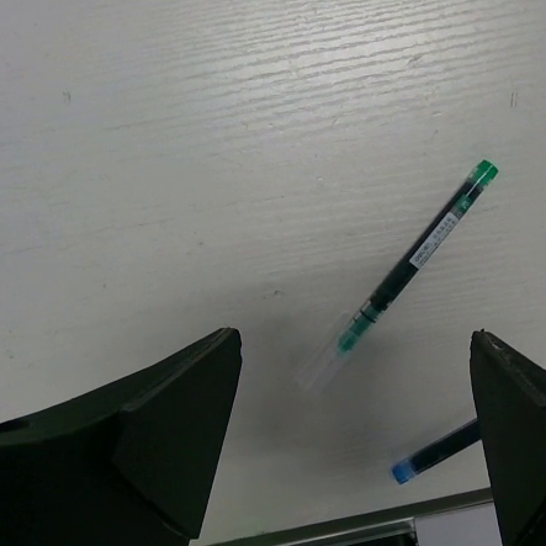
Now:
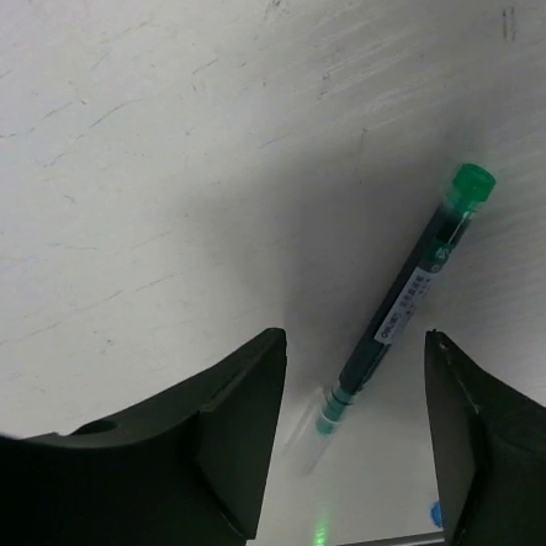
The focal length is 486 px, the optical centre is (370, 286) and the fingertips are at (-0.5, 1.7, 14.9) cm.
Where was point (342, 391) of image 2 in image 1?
[372, 308]
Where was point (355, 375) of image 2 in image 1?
[386, 293]
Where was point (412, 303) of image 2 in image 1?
[439, 237]
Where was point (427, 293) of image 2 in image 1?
[450, 232]
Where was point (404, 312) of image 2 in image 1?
[433, 243]
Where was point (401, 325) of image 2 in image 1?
[428, 253]
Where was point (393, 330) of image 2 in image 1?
[423, 256]
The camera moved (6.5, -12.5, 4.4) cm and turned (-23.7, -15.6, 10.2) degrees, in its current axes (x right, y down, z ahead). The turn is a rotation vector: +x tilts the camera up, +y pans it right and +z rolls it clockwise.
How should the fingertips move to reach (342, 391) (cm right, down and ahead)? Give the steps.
Match in image 1: (372, 308)
Lens distortion: small
Corrected for the turn = (372, 308) rotated by (23.7, 15.6, -10.2) degrees = (499, 81)
Disparity in y = 81 − 391 = -310 px
Pixels from centre = 81 − 286 = -205 px
Depth = (focal length × move down − pixels from centre × move ahead) ÷ disparity = (486 × (-12.5) − (-205) × 4.4) ÷ (-310) = (-6075 − (-902)) ÷ (-310) = -5173 ÷ (-310) = 16.7 cm
Right of the camera = (x − centre x) × depth ÷ focal length = (342 − 370) × 16.7 ÷ 486 = -1.0 cm
Down from the camera = (y − centre y) × depth ÷ focal length = (391 − 286) × 16.7 ÷ 486 = 3.6 cm
Offset = (right, down, depth) − fingertips = (-1.0, 3.6, 16.7) − (-0.5, 1.7, 14.9) = (-0.5, 1.9, 1.8) cm
Between the fingers? no
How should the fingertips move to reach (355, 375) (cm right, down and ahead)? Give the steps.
Match in image 1: (386, 293)
Lens distortion: small
Corrected for the turn = (386, 293) rotated by (23.7, 15.6, -10.2) degrees = (513, 59)
Disparity in y = 59 − 375 = -316 px
Pixels from centre = 59 − 286 = -227 px
Depth = (focal length × move down − pixels from centre × move ahead) ÷ disparity = (486 × (-12.5) − (-227) × 4.4) ÷ (-316) = (-6075 − (-998.8)) ÷ (-316) = -5076.2 ÷ (-316) = 16.1 cm
Right of the camera = (x − centre x) × depth ÷ focal length = (355 − 370) × 16.1 ÷ 486 = -0.5 cm
Down from the camera = (y − centre y) × depth ÷ focal length = (375 − 286) × 16.1 ÷ 486 = 2.9 cm
Offset = (right, down, depth) − fingertips = (-0.5, 2.9, 16.1) − (-0.5, 1.7, 14.9) = (0.0, 1.2, 1.2) cm
Between the fingers? maybe
